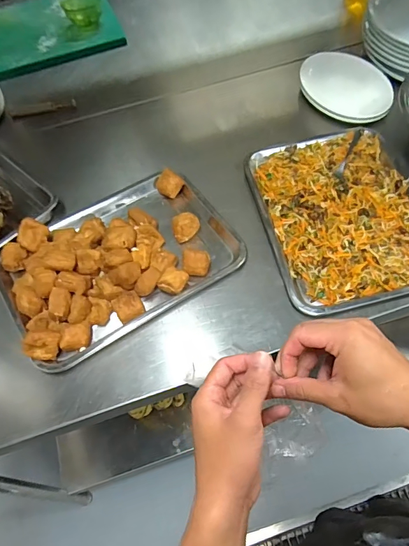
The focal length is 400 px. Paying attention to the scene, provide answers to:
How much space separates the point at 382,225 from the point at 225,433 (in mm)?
600

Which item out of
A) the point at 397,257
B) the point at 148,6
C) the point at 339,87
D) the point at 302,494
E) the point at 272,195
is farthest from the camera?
the point at 148,6

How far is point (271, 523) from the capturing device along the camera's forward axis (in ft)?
4.000

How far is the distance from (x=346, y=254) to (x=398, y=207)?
0.154 metres

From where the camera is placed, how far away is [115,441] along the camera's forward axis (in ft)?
4.299

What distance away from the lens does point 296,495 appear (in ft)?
4.057

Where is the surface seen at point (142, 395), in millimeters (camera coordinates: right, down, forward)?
(-100, 207, 646)

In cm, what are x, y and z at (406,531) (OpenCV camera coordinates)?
(28.0, 35.8, 47.6)

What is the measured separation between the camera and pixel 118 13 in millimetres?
1486

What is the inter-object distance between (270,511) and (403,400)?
120.4 centimetres

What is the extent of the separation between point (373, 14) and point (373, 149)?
398 millimetres

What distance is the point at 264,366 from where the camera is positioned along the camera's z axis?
30.9cm

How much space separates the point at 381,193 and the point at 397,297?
0.763 ft

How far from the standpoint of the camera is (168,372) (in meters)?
0.662

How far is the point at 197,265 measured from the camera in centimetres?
74.1

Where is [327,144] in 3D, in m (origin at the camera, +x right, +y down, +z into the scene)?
(0.280, -0.275, 0.908)

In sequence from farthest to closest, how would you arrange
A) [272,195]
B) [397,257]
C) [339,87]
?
[339,87]
[272,195]
[397,257]

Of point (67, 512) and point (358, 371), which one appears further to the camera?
point (67, 512)

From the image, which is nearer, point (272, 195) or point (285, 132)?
point (272, 195)

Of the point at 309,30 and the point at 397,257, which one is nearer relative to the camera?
the point at 397,257

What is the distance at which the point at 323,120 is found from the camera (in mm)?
1039

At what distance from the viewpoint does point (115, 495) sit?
4.259 feet

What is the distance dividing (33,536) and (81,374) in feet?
3.204
